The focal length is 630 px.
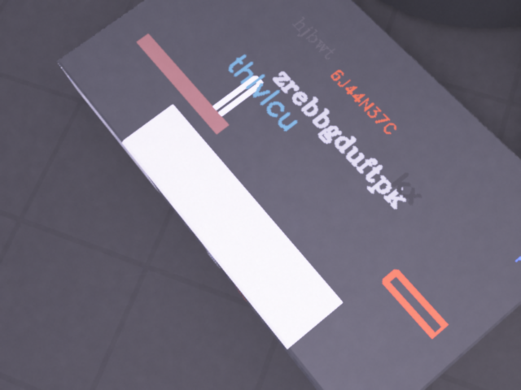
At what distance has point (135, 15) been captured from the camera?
21.8 cm

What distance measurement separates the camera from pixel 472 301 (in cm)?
17.8

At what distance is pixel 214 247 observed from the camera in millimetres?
189

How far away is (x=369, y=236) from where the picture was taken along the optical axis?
0.187 metres

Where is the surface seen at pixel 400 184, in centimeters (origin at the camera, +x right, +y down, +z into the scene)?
(4.3, -0.3, 19.1)

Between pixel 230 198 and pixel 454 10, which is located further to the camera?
pixel 454 10

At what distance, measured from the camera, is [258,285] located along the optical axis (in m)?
0.184

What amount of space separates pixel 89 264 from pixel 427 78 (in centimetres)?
12.8

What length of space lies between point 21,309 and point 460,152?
0.151 m

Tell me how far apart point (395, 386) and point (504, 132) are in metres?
0.100

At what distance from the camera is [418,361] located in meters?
0.174

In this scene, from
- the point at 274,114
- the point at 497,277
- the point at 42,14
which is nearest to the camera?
the point at 497,277

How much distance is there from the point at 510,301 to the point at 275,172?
7.8 centimetres

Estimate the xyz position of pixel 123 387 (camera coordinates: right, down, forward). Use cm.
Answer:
(-4.4, 6.1, 19.9)

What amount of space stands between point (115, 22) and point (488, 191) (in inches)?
5.34

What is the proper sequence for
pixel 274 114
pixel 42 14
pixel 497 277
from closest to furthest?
pixel 497 277
pixel 274 114
pixel 42 14

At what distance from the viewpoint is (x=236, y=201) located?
0.193m

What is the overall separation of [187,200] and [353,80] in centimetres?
6.6

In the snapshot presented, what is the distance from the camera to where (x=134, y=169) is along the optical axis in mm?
224

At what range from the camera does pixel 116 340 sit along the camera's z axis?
20.4cm

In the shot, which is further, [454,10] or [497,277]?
[454,10]

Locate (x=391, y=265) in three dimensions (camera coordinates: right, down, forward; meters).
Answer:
(0.038, 0.021, 0.183)
